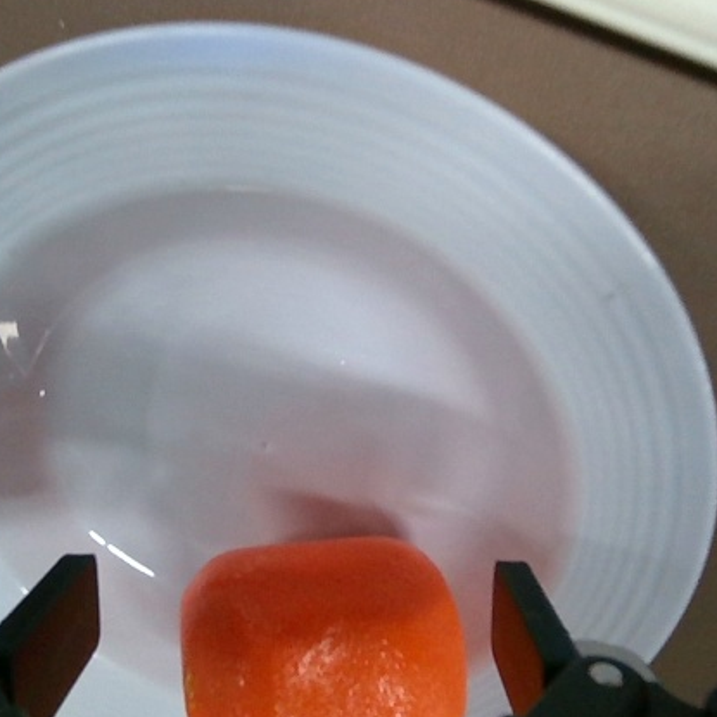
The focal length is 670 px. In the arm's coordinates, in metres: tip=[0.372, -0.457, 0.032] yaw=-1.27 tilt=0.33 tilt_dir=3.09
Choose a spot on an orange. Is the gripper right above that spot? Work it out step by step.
Orange: pixel (323, 647)
Where the gripper would land: (296, 597)
Error right in the image: about 0.009 m
Error up in the image: about 0.007 m, after correcting for the viewing angle (in raw pixels, the point is below the landing spot)
Image right, in the arm's axes = (cos(yaw), sin(yaw)) = (cos(-1.27), sin(-1.27)) = (0.296, -0.955)
Image up, in the arm's axes = (-sin(yaw), cos(yaw)) = (0.955, 0.296)
Move = error right * image right + error up * image up = 0.009 * (0.296, -0.955) + 0.007 * (0.955, 0.296) = (0.009, -0.007) m
Goal = tip + move = (0.372, -0.457) + (0.009, -0.007) = (0.381, -0.464) m
Distance to move = sqrt(0.009^2 + (-0.007)^2) = 0.011 m
Lined up (within 0.02 m)? 0.011 < 0.02, so yes
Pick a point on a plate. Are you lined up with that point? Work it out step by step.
Plate: pixel (189, 292)
Where the gripper would land: (296, 597)
Error right in the image: about -0.027 m
Error up in the image: about 0.070 m
Image right, in the arm's axes = (cos(yaw), sin(yaw)) = (cos(-1.27), sin(-1.27)) = (0.296, -0.955)
Image up, in the arm's axes = (-sin(yaw), cos(yaw)) = (0.955, 0.296)
Move = error right * image right + error up * image up = -0.027 * (0.296, -0.955) + 0.070 * (0.955, 0.296) = (0.059, 0.047) m
Goal = tip + move = (0.372, -0.457) + (0.059, 0.047) = (0.431, -0.410) m
Distance to move = sqrt(0.059^2 + 0.047^2) = 0.075 m
Lined up (within 0.02 m)? 0.075 >= 0.02, so no
